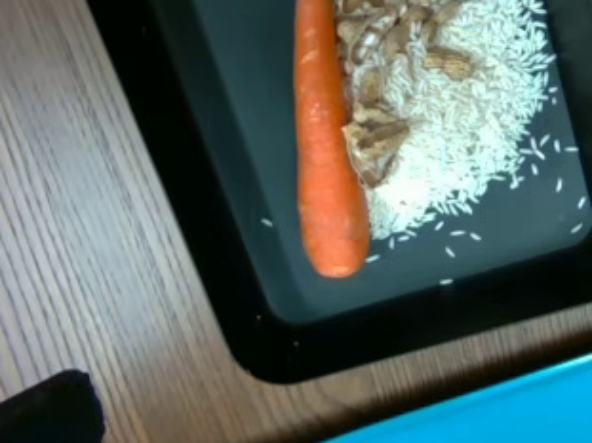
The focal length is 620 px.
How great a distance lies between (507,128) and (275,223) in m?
0.12

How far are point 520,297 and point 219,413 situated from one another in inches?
6.75

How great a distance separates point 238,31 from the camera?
0.28 meters

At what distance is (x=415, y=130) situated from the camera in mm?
262

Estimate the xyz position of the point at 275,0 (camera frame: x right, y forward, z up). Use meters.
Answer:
(-0.009, 0.275, 0.098)

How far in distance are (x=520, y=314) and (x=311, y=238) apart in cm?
9.9

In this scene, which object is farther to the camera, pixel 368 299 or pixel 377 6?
pixel 368 299

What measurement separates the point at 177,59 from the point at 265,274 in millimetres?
110

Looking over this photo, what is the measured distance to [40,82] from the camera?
0.31 m

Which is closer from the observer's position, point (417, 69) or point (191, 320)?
point (417, 69)

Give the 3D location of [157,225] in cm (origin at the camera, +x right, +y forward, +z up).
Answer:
(-6.6, 31.9, -0.1)

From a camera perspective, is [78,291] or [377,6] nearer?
[377,6]

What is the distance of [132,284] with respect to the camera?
0.33m

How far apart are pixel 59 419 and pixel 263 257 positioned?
221 mm

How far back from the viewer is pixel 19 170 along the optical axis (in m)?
0.32

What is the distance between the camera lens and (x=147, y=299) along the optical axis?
332 millimetres

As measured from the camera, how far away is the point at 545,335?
302mm

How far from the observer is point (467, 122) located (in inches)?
10.44

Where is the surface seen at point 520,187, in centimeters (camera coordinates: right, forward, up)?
(10.6, 28.0, 1.6)

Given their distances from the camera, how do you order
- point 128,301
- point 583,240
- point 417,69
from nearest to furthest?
point 417,69
point 583,240
point 128,301

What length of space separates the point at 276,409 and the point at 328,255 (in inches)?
4.27

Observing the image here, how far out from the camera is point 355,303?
0.31 m

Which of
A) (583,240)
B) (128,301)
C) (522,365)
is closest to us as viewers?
(583,240)
